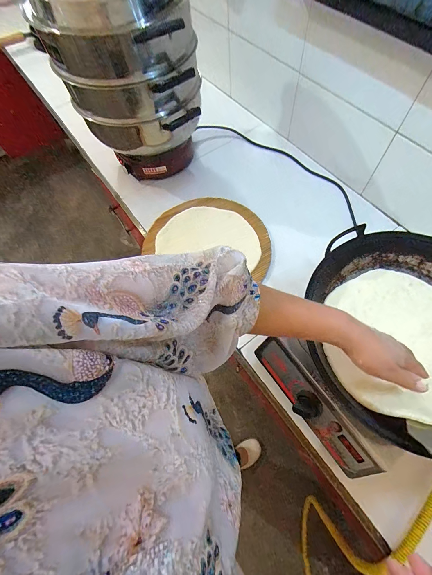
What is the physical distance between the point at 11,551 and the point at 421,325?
584 mm

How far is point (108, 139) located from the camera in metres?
0.756

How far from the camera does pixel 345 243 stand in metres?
0.502

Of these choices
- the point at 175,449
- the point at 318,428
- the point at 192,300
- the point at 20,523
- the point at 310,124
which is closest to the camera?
the point at 20,523

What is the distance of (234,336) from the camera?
33.0 cm

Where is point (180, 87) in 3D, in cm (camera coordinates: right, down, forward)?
(-7.9, -46.3, 61.3)

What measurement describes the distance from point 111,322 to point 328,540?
1238mm

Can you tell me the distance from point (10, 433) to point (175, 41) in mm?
711

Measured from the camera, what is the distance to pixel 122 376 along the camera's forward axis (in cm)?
22.2

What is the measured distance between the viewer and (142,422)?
223mm

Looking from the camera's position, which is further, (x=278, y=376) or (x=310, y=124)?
(x=310, y=124)

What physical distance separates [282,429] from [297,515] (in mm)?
300

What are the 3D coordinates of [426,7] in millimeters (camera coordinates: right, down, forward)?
(347, -458, 410)

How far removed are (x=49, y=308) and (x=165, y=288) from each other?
0.122 metres

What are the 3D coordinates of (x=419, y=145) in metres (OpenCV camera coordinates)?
(0.496, -0.341, 0.608)

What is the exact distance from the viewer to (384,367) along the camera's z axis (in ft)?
1.036

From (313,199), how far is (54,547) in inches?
34.42

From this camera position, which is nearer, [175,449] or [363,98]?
[175,449]

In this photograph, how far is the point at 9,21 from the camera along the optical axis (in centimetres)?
115.9

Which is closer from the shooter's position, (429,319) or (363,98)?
(429,319)

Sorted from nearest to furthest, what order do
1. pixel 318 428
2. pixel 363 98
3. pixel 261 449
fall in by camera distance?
pixel 318 428 → pixel 363 98 → pixel 261 449

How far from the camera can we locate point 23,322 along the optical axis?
172 millimetres

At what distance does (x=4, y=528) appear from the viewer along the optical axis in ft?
0.448
